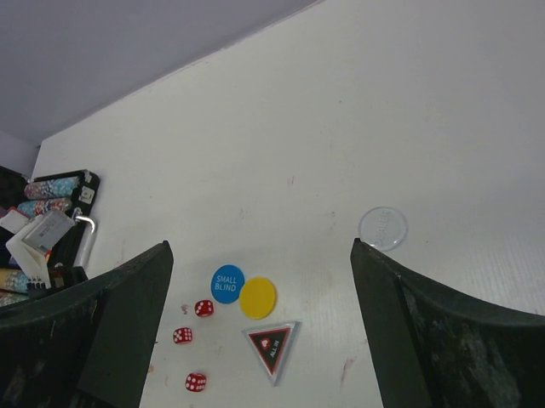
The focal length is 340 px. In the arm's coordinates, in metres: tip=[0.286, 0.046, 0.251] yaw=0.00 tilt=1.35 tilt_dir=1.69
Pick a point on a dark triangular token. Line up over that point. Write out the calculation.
Dark triangular token: at (271, 342)
Where the gripper would land: (379, 313)
Error right in the image ≈ -0.121 m
Error up in the image ≈ -0.022 m
Image right, in the arm's axes = (cos(yaw), sin(yaw)) = (cos(0.00), sin(0.00)) = (1.000, 0.000)
Image up, in the arm's axes = (-sin(yaw), cos(yaw)) = (0.000, 1.000)
Move = error right · image right + error up · image up = -0.121 · (1.000, 0.000) + (-0.022) · (0.000, 1.000) = (-0.121, -0.022) m
New position = tip + move = (0.286, 0.046) + (-0.121, -0.022) = (0.165, 0.024) m
Length of the move = √((-0.121)² + (-0.022)²) = 0.123 m
Lined up before moving (within 0.02 m)? 0.123 ≥ 0.02, so no
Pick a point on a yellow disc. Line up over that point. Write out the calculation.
Yellow disc: at (258, 293)
Where the gripper would land: (379, 313)
Error right in the image ≈ -0.140 m
Error up in the image ≈ 0.035 m
Image right, in the arm's axes = (cos(yaw), sin(yaw)) = (cos(0.00), sin(0.00)) = (1.000, 0.000)
Image up, in the arm's axes = (-sin(yaw), cos(yaw)) = (0.000, 1.000)
Move = error right · image right + error up · image up = -0.140 · (1.000, 0.000) + 0.035 · (0.000, 1.000) = (-0.140, 0.035) m
New position = tip + move = (0.286, 0.046) + (-0.140, 0.035) = (0.146, 0.081) m
Length of the move = √((-0.140)² + 0.035²) = 0.144 m
Lined up before moving (within 0.02 m)? 0.144 ≥ 0.02, so no
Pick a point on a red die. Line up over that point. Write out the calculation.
Red die: at (196, 382)
Where the gripper would land: (379, 313)
Error right in the image ≈ -0.226 m
Error up in the image ≈ -0.063 m
Image right, in the arm's axes = (cos(yaw), sin(yaw)) = (cos(0.00), sin(0.00)) = (1.000, 0.000)
Image up, in the arm's axes = (-sin(yaw), cos(yaw)) = (0.000, 1.000)
Move = error right · image right + error up · image up = -0.226 · (1.000, 0.000) + (-0.063) · (0.000, 1.000) = (-0.226, -0.063) m
New position = tip + move = (0.286, 0.046) + (-0.226, -0.063) = (0.060, -0.017) m
Length of the move = √((-0.226)² + (-0.063)²) = 0.235 m
Lined up before moving (within 0.02 m)? 0.235 ≥ 0.02, so no
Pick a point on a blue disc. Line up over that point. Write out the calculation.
Blue disc: at (227, 280)
Where the gripper would land: (379, 313)
Error right in the image ≈ -0.186 m
Error up in the image ≈ 0.057 m
Image right, in the arm's axes = (cos(yaw), sin(yaw)) = (cos(0.00), sin(0.00)) = (1.000, 0.000)
Image up, in the arm's axes = (-sin(yaw), cos(yaw)) = (0.000, 1.000)
Move = error right · image right + error up · image up = -0.186 · (1.000, 0.000) + 0.057 · (0.000, 1.000) = (-0.186, 0.057) m
New position = tip + move = (0.286, 0.046) + (-0.186, 0.057) = (0.100, 0.103) m
Length of the move = √((-0.186)² + 0.057²) = 0.195 m
Lined up before moving (within 0.02 m)? 0.195 ≥ 0.02, so no
